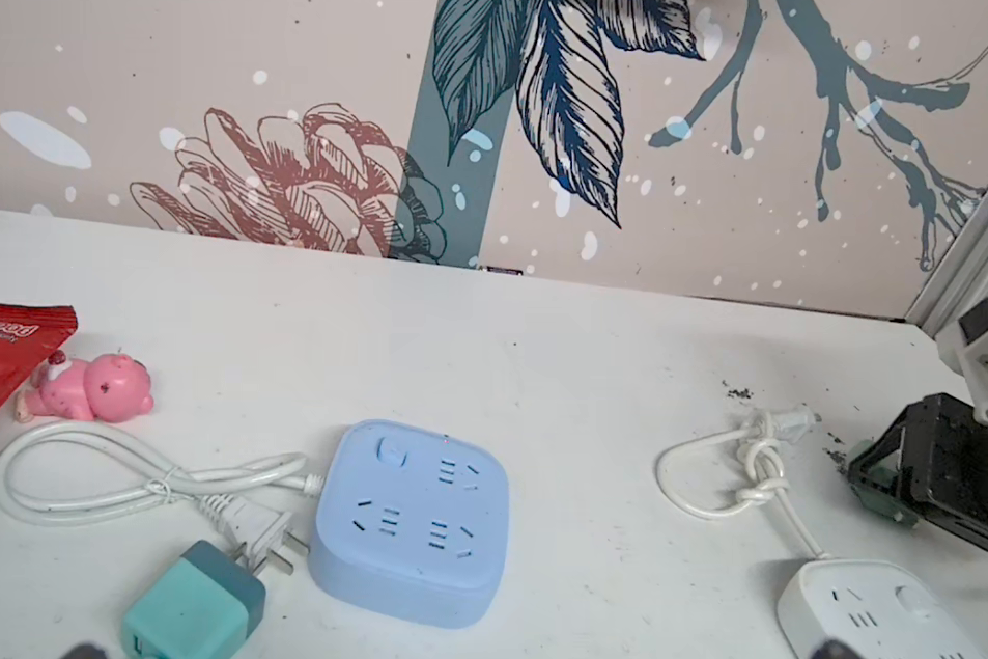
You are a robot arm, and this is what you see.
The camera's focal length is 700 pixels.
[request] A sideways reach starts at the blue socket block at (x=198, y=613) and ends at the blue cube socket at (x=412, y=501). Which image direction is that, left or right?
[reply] Right.
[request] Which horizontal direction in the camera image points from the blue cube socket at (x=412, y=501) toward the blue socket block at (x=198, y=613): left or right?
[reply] Left.
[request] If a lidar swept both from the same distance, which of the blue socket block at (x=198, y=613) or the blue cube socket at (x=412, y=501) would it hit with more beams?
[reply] The blue cube socket.
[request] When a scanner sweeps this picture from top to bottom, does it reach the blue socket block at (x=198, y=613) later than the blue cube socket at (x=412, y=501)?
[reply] Yes.
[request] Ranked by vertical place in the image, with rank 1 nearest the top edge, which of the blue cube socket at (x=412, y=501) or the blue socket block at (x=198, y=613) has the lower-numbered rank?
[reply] The blue cube socket.
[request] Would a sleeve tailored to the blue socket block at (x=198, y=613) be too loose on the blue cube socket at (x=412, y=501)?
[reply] No.
